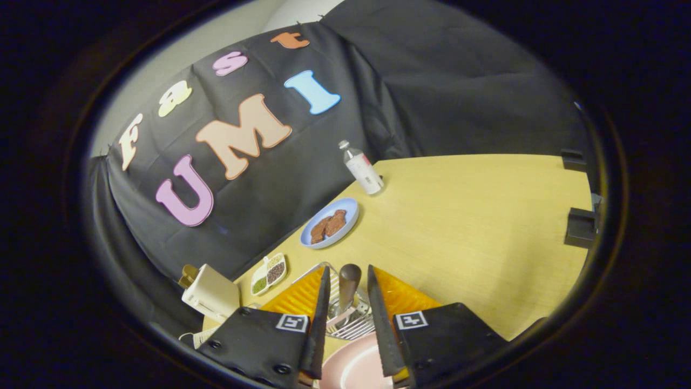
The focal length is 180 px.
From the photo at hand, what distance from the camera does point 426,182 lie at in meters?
0.433

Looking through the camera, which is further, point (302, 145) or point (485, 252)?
point (302, 145)

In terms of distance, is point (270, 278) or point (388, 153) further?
point (388, 153)

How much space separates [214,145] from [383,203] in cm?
75.9

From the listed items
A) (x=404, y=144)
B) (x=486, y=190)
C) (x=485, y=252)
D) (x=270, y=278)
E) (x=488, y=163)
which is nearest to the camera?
(x=485, y=252)

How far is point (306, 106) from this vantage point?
714mm

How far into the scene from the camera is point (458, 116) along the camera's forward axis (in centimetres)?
65.1

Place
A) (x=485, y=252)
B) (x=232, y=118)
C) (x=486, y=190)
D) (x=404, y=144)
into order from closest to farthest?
(x=485, y=252)
(x=486, y=190)
(x=232, y=118)
(x=404, y=144)

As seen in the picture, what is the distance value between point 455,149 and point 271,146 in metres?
0.936

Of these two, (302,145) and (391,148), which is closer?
(302,145)

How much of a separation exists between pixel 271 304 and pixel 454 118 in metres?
0.994

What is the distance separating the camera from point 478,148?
0.696m

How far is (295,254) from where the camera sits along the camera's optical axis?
0.505 metres

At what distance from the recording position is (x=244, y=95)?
1.891 feet

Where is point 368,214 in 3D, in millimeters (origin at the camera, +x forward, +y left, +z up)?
(463, -53, -40)

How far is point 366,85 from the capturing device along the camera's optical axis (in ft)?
2.498

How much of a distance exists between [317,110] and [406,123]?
20.09 inches

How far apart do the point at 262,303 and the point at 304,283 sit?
0.390 meters

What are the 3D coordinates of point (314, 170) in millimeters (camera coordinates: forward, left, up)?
(802, 160, 163)

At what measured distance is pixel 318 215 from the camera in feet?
1.980

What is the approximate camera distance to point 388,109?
0.830 metres

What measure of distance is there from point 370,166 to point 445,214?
0.292m

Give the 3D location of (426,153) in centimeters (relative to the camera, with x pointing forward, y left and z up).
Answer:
(95.5, -46.8, 33.0)
